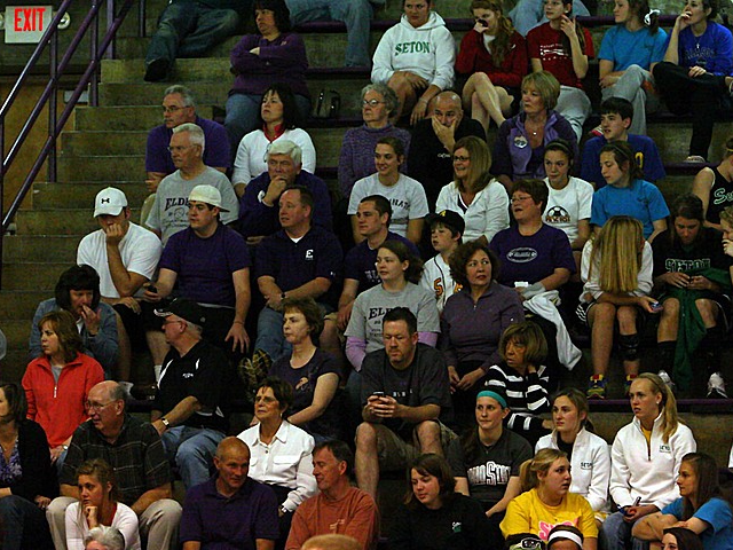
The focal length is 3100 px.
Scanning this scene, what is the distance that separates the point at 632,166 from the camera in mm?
18497

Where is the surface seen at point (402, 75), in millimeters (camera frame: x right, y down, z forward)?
(238, -1320, 20468)

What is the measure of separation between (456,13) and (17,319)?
523 cm

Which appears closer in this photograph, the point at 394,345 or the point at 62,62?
the point at 394,345

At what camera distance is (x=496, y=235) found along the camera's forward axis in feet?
59.3

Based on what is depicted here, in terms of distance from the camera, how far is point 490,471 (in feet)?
50.6

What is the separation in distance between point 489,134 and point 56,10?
5.71 m

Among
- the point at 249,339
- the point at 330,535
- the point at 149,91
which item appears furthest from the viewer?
the point at 149,91

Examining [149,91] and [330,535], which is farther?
[149,91]

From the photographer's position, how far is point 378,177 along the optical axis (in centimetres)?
1891

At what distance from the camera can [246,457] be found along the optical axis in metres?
14.9

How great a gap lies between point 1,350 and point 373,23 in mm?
5648

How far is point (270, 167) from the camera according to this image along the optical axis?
18.8 m

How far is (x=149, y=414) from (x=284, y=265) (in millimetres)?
1315

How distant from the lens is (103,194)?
18.3 metres

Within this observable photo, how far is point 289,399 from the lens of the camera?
15.7 meters

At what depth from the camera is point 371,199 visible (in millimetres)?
17937

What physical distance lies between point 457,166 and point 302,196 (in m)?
1.06

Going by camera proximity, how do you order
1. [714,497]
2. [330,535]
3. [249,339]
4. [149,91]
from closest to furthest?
[330,535], [714,497], [249,339], [149,91]

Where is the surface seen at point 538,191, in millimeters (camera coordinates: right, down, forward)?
(996, -480, 17904)

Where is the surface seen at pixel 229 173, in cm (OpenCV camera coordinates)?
(-89, -66, 2016)

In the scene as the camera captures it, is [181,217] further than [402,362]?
Yes

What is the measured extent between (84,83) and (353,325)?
15.1 feet
